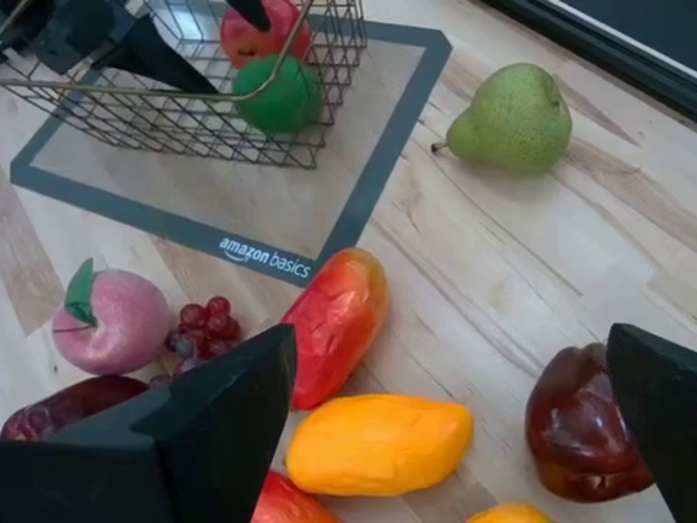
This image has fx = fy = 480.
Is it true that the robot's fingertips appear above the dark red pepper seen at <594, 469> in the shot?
Yes.
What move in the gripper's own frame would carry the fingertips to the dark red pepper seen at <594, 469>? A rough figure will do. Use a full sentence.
From the current fingertip position, the dark red pepper seen at <594, 469> is reached by moving 8 centimeters right, 12 centimeters down and 9 centimeters forward.
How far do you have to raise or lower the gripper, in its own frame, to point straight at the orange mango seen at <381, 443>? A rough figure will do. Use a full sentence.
Measured in the wrist cam image, the orange mango seen at <381, 443>'s vertical distance from the end effector's aim line is 14 centimeters down.
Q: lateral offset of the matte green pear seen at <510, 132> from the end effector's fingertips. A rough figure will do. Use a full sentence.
With respect to the gripper tips, the lateral displacement of the matte green pear seen at <510, 132> is 6 centimeters right.
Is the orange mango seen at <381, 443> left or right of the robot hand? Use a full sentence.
The side of the gripper that the orange mango seen at <381, 443> is on is the left.
